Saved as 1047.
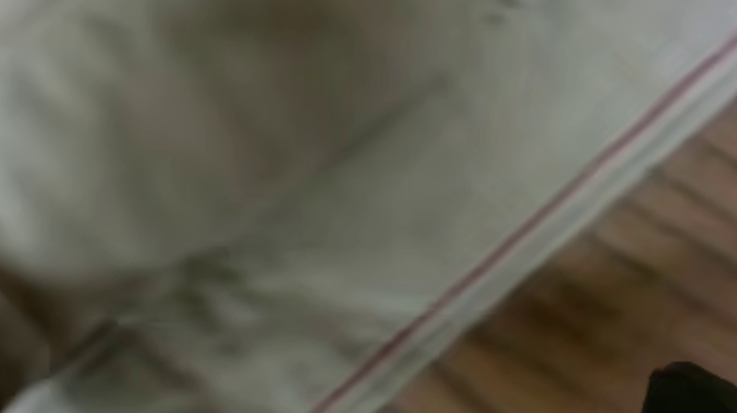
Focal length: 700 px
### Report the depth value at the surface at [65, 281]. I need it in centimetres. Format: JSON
{"answer_cm": 11.7}

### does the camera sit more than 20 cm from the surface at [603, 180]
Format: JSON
{"answer": false}

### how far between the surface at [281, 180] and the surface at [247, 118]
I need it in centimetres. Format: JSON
{"answer_cm": 1.2}

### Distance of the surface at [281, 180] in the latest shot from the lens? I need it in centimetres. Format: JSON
{"answer_cm": 11.3}

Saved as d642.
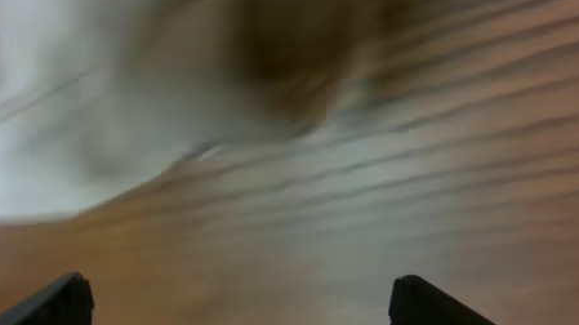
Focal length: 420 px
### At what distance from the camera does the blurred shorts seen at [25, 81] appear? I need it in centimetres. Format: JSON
{"answer_cm": 10.2}

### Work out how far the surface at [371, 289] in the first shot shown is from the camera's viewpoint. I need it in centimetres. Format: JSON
{"answer_cm": 11.8}

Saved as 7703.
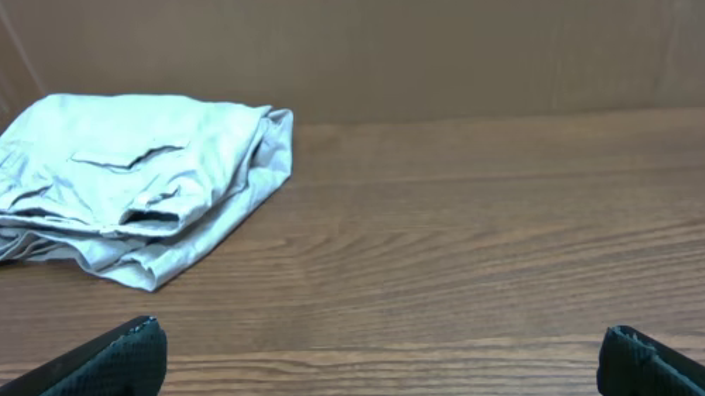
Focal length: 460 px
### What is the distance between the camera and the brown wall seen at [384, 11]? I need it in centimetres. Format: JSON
{"answer_cm": 53.5}

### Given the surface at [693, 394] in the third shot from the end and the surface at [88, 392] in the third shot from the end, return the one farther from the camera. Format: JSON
{"answer": "surface at [88, 392] in the third shot from the end"}

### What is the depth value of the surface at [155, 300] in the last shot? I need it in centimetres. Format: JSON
{"answer_cm": 35.9}

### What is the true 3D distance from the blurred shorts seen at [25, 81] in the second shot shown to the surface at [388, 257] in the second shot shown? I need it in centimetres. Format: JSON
{"answer_cm": 12.9}

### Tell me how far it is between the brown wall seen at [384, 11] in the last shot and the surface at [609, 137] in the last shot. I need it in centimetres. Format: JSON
{"answer_cm": 31.0}

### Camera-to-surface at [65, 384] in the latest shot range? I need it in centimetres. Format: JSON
{"answer_cm": 7.1}

